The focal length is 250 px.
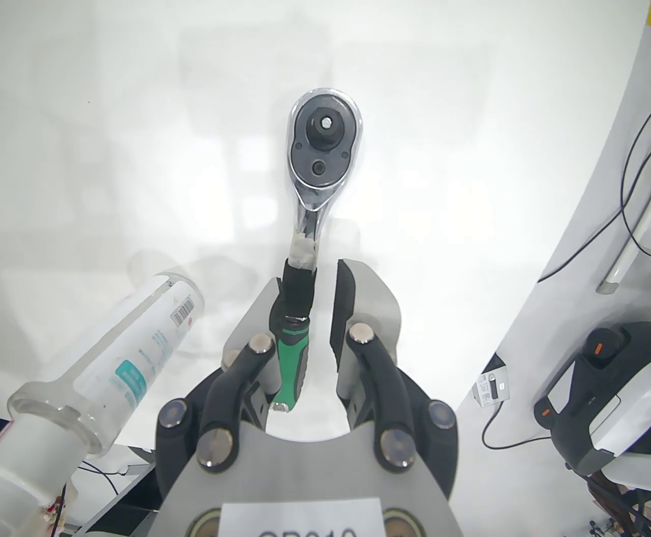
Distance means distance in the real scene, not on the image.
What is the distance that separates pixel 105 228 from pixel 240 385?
13.6cm

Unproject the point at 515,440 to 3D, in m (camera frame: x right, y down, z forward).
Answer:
(0.821, 0.732, 0.987)

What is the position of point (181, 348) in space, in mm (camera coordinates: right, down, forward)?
(-105, 61, 181)

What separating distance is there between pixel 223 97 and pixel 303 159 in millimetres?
50

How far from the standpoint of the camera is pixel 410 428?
2.39 inches

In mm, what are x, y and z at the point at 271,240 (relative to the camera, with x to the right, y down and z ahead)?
(-29, -15, 144)

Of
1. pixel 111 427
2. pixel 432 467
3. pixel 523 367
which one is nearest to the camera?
pixel 432 467

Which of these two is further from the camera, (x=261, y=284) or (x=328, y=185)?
(x=261, y=284)

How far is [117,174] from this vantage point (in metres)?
0.125

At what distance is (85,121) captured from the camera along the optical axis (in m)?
0.113

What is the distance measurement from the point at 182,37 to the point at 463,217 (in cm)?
16.4

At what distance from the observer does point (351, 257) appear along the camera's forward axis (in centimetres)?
14.8

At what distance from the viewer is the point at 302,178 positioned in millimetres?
112

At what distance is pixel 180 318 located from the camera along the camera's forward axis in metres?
0.136

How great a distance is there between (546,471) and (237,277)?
181.0 centimetres

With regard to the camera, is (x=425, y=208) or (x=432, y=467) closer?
(x=432, y=467)

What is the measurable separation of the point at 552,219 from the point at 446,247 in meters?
0.064

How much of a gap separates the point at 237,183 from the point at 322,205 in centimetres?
4.8

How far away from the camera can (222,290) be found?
0.520 ft

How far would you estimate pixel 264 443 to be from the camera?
2.32 inches

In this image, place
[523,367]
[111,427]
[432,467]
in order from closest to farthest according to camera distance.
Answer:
[432,467], [111,427], [523,367]

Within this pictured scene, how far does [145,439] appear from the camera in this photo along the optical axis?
23.1 cm

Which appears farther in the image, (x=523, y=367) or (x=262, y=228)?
(x=523, y=367)
